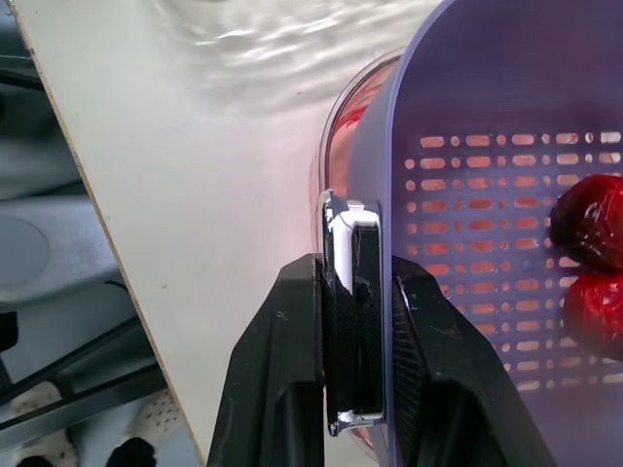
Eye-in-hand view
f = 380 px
i need the depth for the spot at pixel [156, 30]
(in cm) Digits only. -> 18.2
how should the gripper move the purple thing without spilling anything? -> keep a firm grip on the rim and move it slowly while keeping it level.
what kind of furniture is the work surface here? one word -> table
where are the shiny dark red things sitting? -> they're inside the purple container with holes in it.
